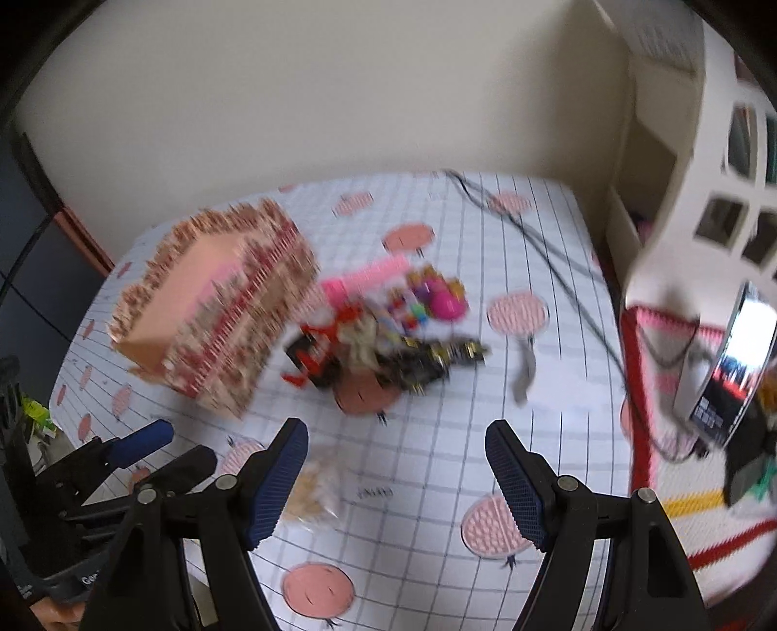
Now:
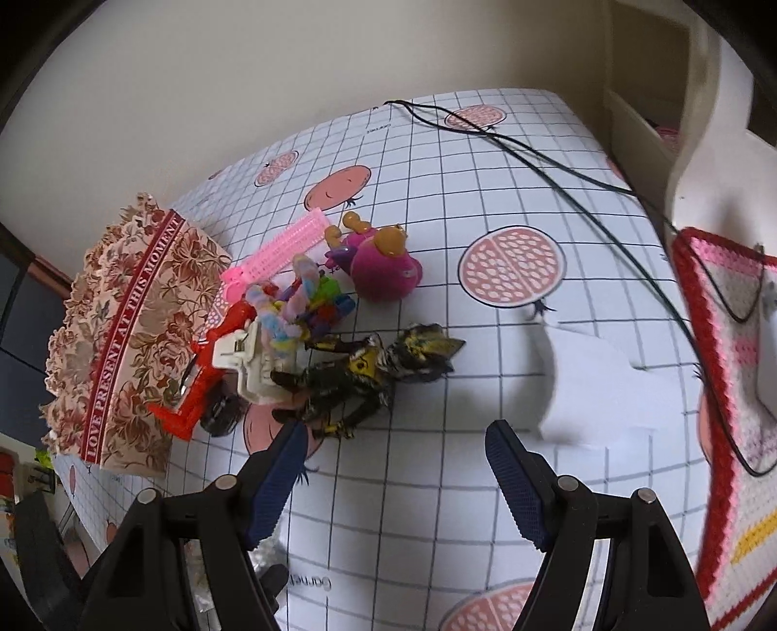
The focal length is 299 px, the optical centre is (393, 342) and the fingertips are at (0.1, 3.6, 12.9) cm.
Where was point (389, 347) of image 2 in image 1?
[456, 347]
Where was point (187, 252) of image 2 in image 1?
[296, 256]
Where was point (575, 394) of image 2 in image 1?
[546, 388]
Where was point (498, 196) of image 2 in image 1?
[516, 268]
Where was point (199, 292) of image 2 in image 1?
[297, 287]
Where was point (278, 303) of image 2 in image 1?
[387, 311]
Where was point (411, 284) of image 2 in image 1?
[463, 315]
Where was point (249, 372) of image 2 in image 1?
[362, 349]
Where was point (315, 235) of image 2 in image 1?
[399, 272]
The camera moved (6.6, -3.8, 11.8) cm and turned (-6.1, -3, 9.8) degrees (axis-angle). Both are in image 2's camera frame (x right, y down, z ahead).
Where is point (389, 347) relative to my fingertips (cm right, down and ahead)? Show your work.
Same point in image 1: (456, 347)
Lens distortion: small
Corrected for the turn = (456, 347) rotated by (6.1, 3, -9.8) degrees = (470, 303)
Parallax in x = 470 − 389 = 81 px
Pixels from centre = 470 − 393 = 77 px
Depth = (focal length × move right − pixels from centre × move ahead) ÷ parallax = (299 × 6.6 − 77 × 11.8) ÷ 81 = (1973.4 − 908.6) ÷ 81 = 1064.8 ÷ 81 = 13.1 cm
Right of the camera = (x − centre x) × depth ÷ focal length = (389 − 393) × 13.1 ÷ 299 = -0.2 cm
Down from the camera = (y − centre y) × depth ÷ focal length = (347 − 342) × 13.1 ÷ 299 = 0.2 cm
From the fingertips = (right, down, depth) − fingertips = (-0.2, 0.2, 13.1) − (0.1, 3.6, 12.9) = (-0.3, -3.4, 0.2) cm
If I closed now, would that point be between the fingertips? no
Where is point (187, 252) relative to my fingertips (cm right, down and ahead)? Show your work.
Same point in image 1: (296, 256)
Lens distortion: too large to triangulate
Estimated depth ≈ 21.1 cm
Right of the camera ≈ -18.5 cm
Down from the camera ≈ -8.1 cm
From the fingertips = (right, down, depth) − fingertips = (-18.5, -8.1, 21.1) − (0.1, 3.6, 12.9) = (-18.6, -11.7, 8.2) cm
If I closed now, would that point be between the fingertips? no
